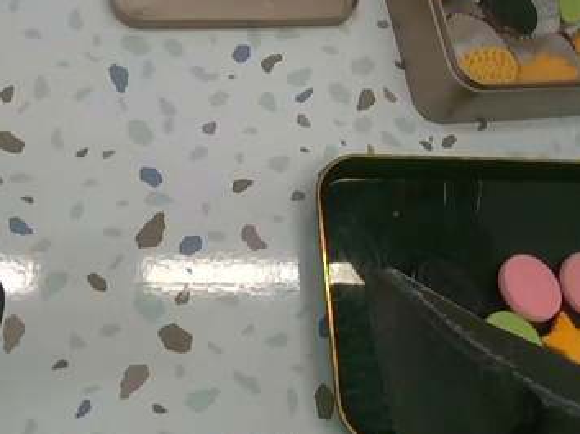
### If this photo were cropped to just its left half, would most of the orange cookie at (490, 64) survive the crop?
no

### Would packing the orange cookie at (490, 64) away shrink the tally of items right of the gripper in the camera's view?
yes

